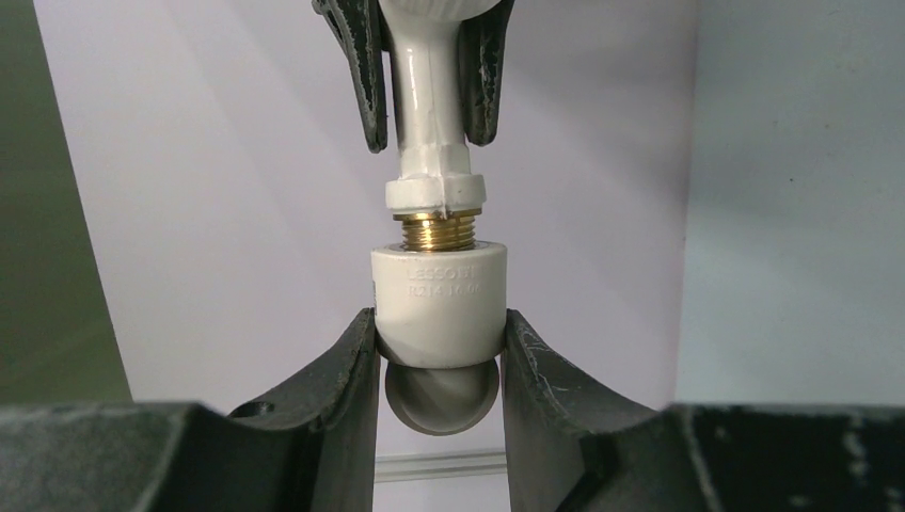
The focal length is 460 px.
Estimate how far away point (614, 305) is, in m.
0.769
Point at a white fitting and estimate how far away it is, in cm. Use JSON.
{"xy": [438, 288], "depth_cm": 11.4}
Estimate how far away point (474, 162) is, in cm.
71.0
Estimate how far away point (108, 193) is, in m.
0.657
